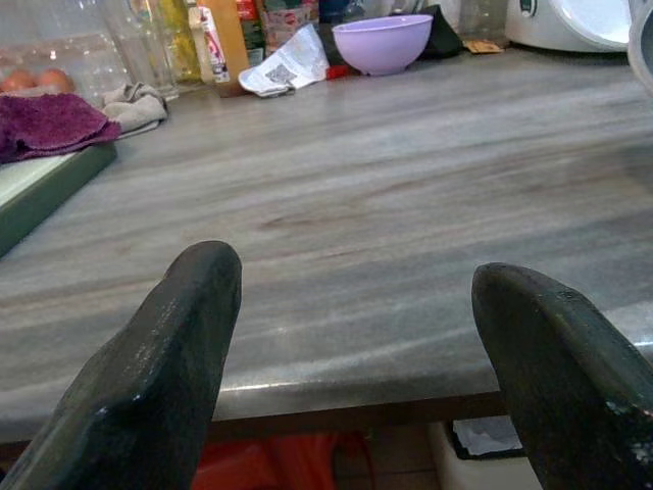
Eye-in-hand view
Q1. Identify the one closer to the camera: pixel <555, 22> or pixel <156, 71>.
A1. Pixel <555, 22>.

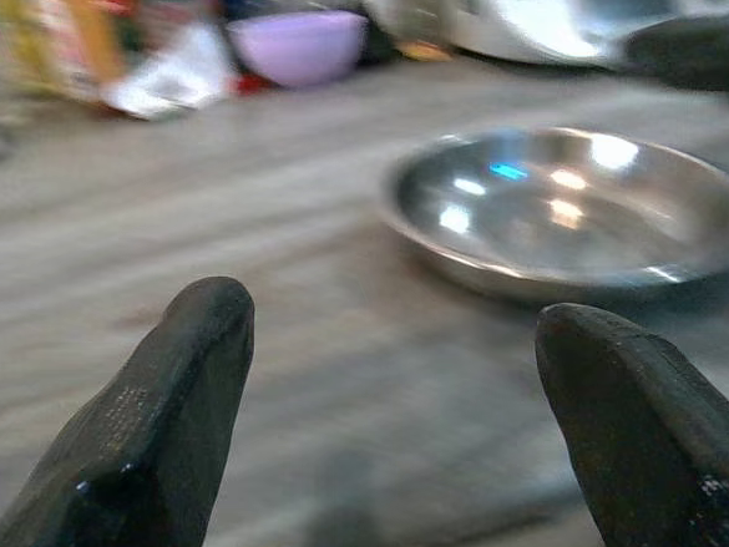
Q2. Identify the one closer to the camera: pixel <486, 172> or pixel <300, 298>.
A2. Pixel <300, 298>.

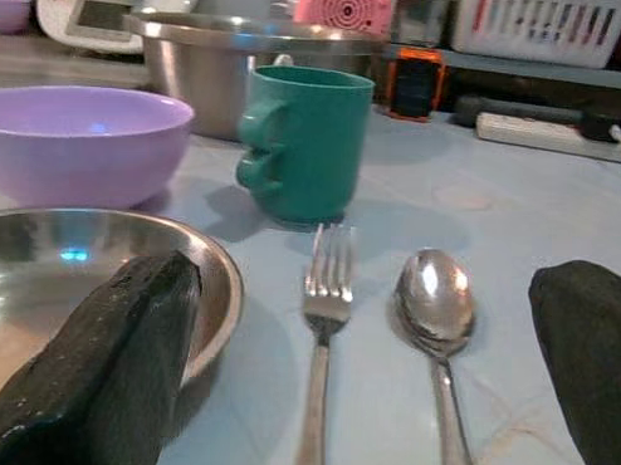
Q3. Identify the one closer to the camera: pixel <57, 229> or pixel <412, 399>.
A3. Pixel <412, 399>.

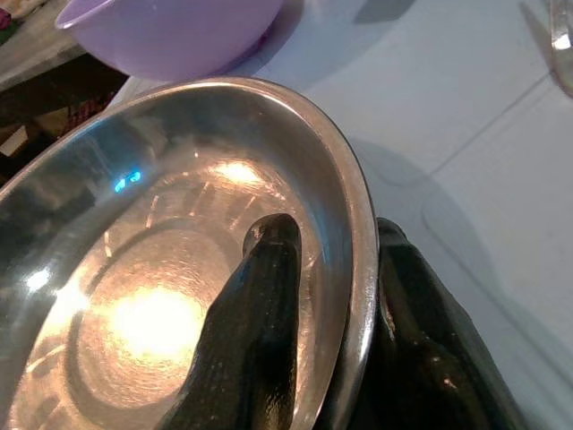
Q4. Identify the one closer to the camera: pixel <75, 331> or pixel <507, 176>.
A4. Pixel <507, 176>.

